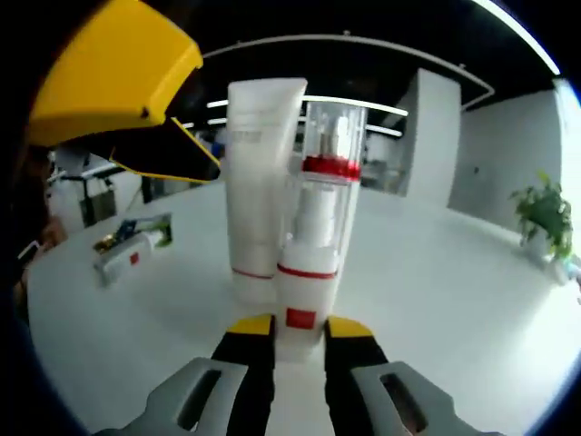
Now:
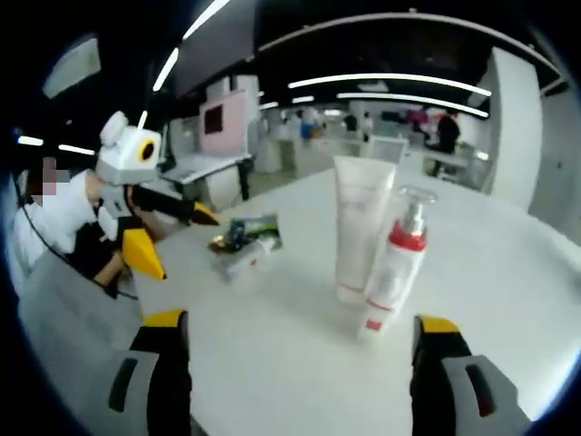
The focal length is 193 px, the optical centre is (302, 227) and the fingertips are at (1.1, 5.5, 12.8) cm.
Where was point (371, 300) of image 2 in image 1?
[285, 263]
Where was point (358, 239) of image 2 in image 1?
[254, 180]
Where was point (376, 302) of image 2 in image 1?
[293, 266]
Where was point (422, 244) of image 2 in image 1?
[353, 168]
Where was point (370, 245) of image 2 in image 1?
[272, 189]
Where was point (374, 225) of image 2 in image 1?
[277, 160]
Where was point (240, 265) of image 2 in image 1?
[119, 259]
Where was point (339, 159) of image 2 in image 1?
[232, 87]
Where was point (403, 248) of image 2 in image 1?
[323, 175]
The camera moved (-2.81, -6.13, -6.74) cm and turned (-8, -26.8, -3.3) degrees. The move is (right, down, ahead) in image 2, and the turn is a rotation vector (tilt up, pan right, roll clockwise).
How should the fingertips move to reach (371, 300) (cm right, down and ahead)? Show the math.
Match in image 1: (285, 263)
Lens distortion: too large to triangulate
Depth by eye ≈ 15.1 cm
Right of the camera ≈ 6.0 cm
Down from the camera ≈ 6.3 cm
From the fingertips = (right, down, depth) − fingertips = (6.0, 6.3, 15.1) − (1.1, 5.5, 12.8) = (4.9, 0.8, 2.3) cm
Would the fingertips close on that exact spot? no
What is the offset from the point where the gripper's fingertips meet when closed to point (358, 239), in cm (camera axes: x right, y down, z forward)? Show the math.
Match in image 1: (254, 180)
Lens distortion: small
With the camera's turn undone = (254, 180) rotated by (8, 26.8, 3.3) degrees = (350, 150)
Parallax in y = 150 − 239 = -89 px
Pixels from centre = 150 − 227 = -77 px
Depth = (focal length × move down − pixels from centre × move ahead) / parallax = (193 × (-6.13) − (-77) × (-6.74)) / (-89) = (-1183.09 − 518.98) / (-89) = -1702.07 / (-89) = 19.1 cm
Right of the camera ≈ 5.7 cm
Down from the camera ≈ 1.2 cm
From the fingertips = (right, down, depth) − fingertips = (5.7, 1.2, 19.1) − (1.1, 5.5, 12.8) = (4.6, -4.3, 6.3) cm
Would the fingertips close on that exact spot? no
